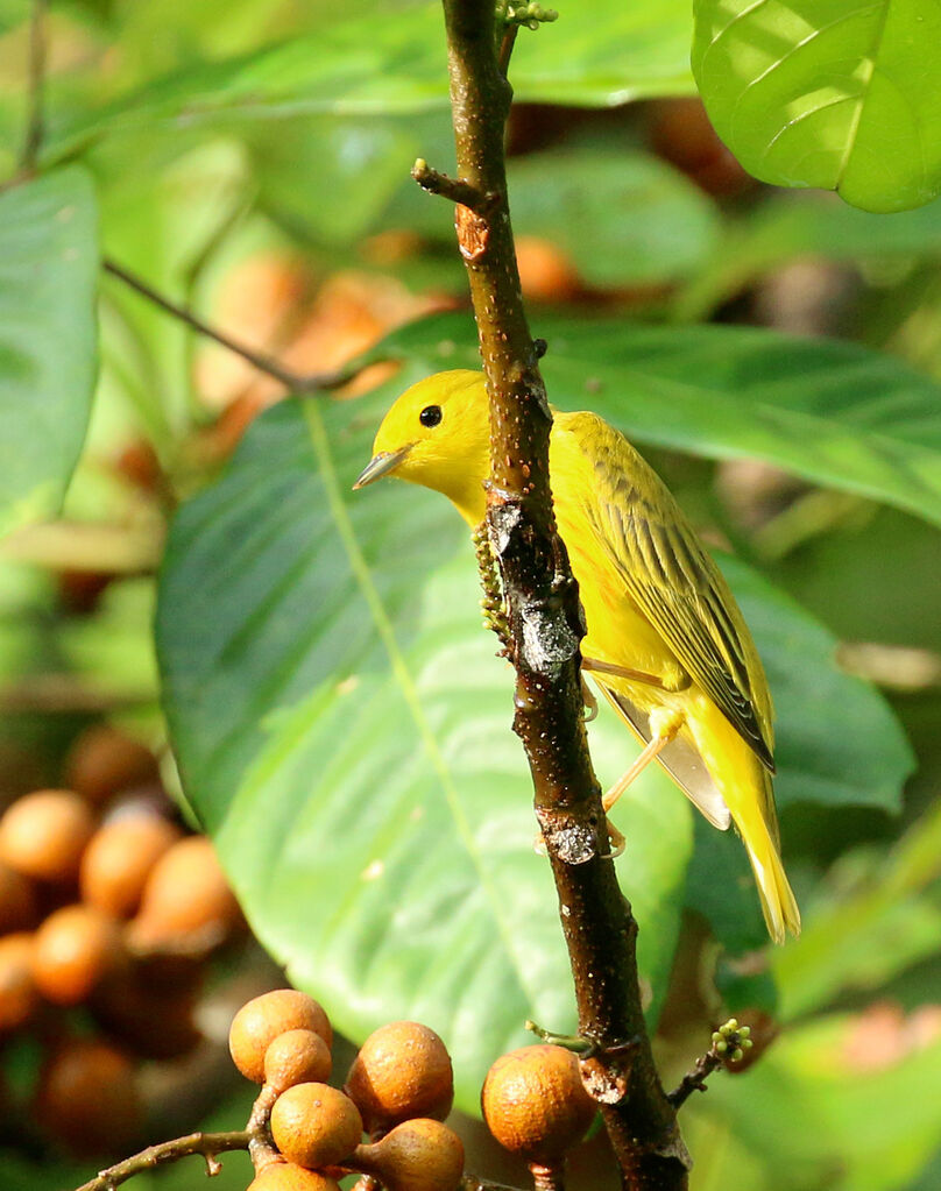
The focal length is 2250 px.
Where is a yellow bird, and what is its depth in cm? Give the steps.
Location: (627, 609)
Endpoints: (455, 370), (798, 928)
Size in the image = sqrt((798 - 455)^2 + (928 - 370)^2) = 655 px
True size: about 11.8 cm
Depth = focal length * true size / size in the image = 2250 * 11.8 / 655 = 40.5 cm
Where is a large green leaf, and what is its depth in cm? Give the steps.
Location: (377, 751)
Endpoints: (234, 459), (521, 1036)
Size in the image = sqrt((521 - 234)^2 + (1036 - 459)^2) = 644 px
True size: about 12.2 cm
Depth = focal length * true size / size in the image = 2250 * 12.2 / 644 = 42.6 cm
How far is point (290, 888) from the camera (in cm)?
41.4
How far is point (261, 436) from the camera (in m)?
0.502
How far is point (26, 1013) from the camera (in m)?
0.488
